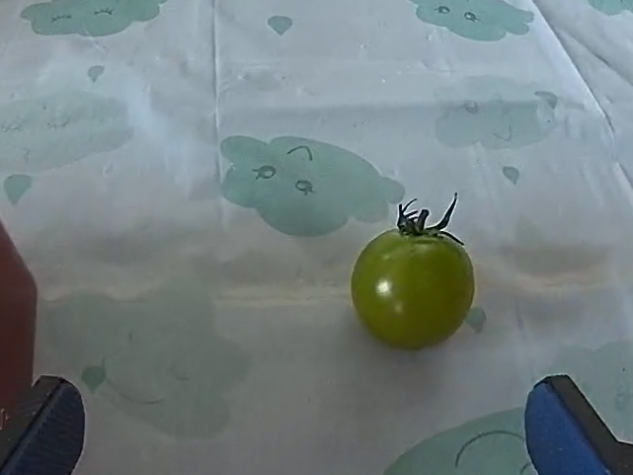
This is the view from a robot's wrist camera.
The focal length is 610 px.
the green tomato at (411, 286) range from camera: 6.5 in.
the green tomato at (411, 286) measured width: 1.4 in.
